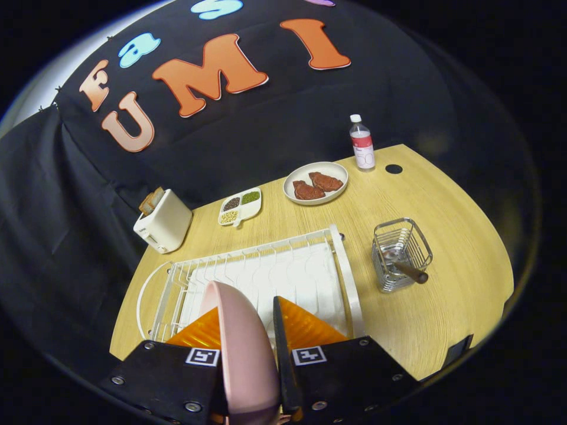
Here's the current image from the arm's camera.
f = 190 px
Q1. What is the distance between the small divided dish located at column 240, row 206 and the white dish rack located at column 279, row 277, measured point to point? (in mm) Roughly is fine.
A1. about 330 mm

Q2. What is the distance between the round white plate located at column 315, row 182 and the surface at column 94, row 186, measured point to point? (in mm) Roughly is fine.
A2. about 1058 mm

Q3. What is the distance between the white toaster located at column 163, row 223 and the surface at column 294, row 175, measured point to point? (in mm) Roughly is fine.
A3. about 461 mm

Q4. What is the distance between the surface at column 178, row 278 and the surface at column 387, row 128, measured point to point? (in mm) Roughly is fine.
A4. about 912 mm

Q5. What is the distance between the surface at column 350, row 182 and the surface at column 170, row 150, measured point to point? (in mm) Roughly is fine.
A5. about 688 mm

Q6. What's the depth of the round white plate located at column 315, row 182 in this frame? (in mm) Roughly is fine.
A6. about 569 mm

